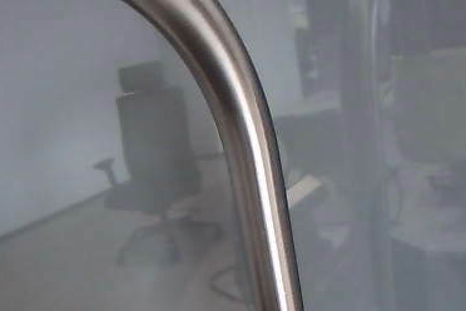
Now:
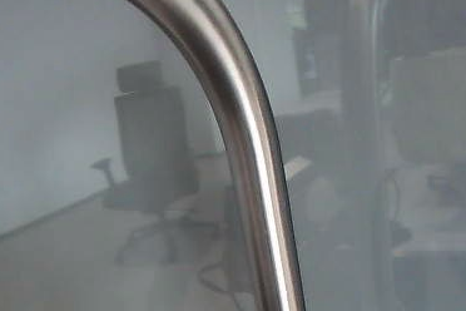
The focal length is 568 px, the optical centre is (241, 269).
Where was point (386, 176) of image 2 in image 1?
[386, 176]
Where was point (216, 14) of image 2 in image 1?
[215, 14]
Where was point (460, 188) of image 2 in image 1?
[460, 189]
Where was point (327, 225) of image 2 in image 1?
[327, 225]
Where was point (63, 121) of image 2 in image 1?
[64, 120]
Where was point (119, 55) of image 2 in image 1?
[120, 55]
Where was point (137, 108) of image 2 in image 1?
[138, 108]
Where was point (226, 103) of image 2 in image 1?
[225, 103]
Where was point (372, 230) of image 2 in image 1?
[372, 230]
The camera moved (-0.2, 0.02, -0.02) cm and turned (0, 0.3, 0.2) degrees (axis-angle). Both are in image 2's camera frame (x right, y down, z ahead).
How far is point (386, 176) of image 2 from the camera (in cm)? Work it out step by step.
In image 1: (386, 176)
Lens distortion: small
Corrected for the turn = (386, 176) rotated by (0, -0.3, -0.2) degrees = (383, 176)
Disparity in x = 383 - 386 = -3 px, too small to triangulate
Depth by eye ≈ 30.0 cm
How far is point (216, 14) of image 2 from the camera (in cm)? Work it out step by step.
In image 1: (215, 14)
Lens distortion: small
Corrected for the turn = (215, 14) rotated by (0, -0.3, -0.2) degrees = (211, 14)
Disparity in x = 211 - 216 = -5 px, too small to triangulate
Depth by eye ≈ 21.7 cm
